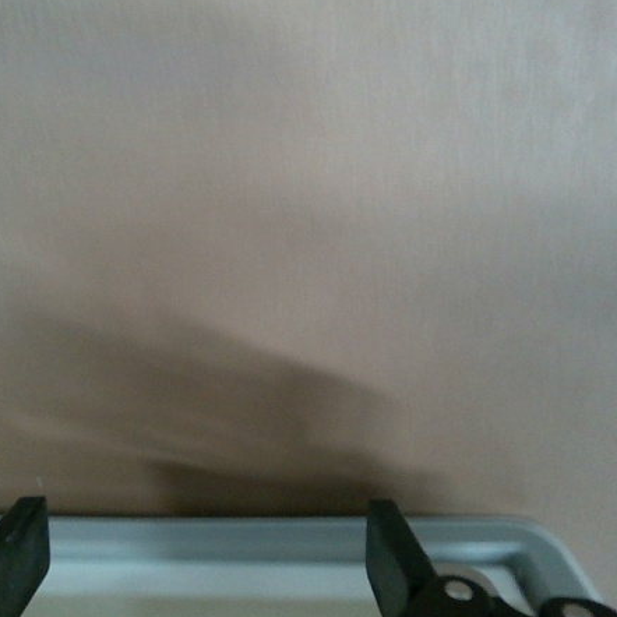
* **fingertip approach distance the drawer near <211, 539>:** 1.8 centimetres
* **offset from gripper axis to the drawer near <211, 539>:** 0.0 centimetres right / 1.2 centimetres down
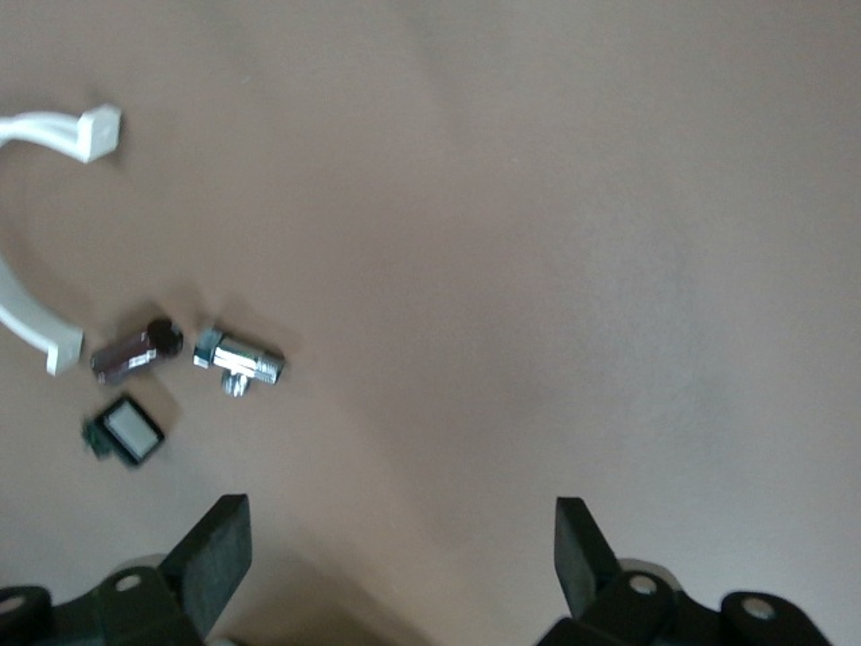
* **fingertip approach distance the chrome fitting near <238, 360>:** 19.4 centimetres
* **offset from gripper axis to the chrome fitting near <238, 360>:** 12.4 centimetres left / 2.4 centimetres up
